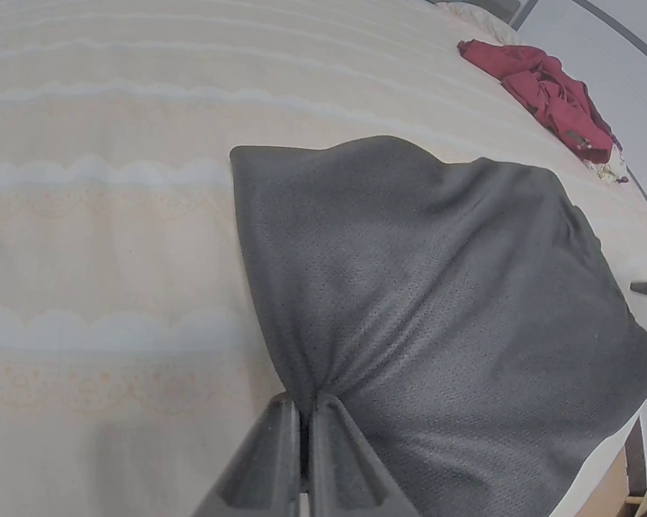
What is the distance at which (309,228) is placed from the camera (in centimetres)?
11.9

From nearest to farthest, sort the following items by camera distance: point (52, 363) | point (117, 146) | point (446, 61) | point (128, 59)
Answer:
1. point (52, 363)
2. point (117, 146)
3. point (128, 59)
4. point (446, 61)

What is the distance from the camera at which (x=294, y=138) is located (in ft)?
0.520

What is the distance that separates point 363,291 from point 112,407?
99 mm

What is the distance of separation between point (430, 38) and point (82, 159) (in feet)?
2.042

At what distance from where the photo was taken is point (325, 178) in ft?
0.423

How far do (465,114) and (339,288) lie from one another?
0.951 feet

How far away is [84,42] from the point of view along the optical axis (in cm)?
14.6

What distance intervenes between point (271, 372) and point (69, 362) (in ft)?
0.233

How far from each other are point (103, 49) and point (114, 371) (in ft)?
0.772

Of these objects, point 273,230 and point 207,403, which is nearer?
point 207,403

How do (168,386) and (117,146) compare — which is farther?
(117,146)

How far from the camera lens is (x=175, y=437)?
0.074 metres

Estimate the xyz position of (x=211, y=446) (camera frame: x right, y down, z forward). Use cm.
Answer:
(-3.5, 6.0, 7.6)

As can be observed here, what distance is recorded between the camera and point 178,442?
0.073m

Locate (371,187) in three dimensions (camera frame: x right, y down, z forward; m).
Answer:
(0.024, -0.035, 0.137)

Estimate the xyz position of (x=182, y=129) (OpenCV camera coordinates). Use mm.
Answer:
(-76, -70, 134)

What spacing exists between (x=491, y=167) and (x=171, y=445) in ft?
0.792

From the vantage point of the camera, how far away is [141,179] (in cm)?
11.2

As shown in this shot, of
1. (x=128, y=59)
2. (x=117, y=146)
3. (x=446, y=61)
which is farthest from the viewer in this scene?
(x=446, y=61)

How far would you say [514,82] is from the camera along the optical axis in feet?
1.439

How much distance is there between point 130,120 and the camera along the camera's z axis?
0.411ft

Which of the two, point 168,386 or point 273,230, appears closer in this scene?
point 168,386
